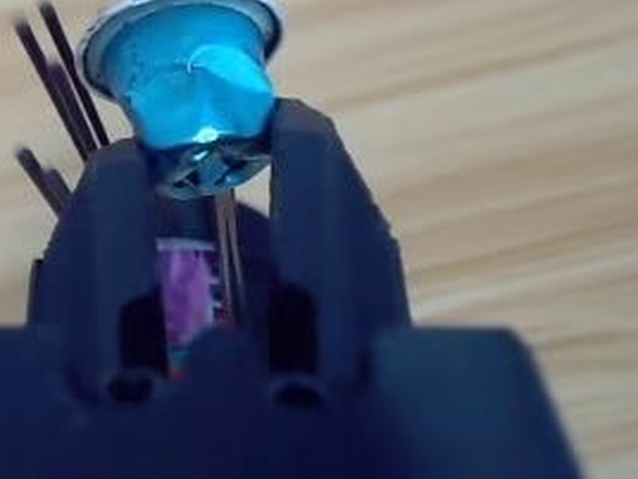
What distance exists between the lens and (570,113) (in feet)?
1.300

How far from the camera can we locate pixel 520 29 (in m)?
0.412

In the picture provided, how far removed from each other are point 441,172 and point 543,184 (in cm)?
5.1

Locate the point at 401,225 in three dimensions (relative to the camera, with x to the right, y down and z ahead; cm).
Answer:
(4.1, -0.8, 36.7)

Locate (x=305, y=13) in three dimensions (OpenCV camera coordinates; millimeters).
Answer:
(-7, -132, 404)

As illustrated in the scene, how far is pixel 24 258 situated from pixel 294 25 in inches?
7.81

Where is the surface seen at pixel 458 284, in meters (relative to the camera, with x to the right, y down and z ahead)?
(0.066, 0.021, 0.359)

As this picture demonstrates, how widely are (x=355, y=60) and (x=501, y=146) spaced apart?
3.54 inches

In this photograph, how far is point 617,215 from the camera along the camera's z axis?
1.245 feet

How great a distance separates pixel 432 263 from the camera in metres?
0.361

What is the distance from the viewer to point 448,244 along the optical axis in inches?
14.38

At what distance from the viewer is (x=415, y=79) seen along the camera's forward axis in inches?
15.56

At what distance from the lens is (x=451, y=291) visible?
1.175 ft

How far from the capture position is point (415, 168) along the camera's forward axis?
0.377m

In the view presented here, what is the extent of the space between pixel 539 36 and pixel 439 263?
15.0cm

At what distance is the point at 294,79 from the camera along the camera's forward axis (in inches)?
15.32
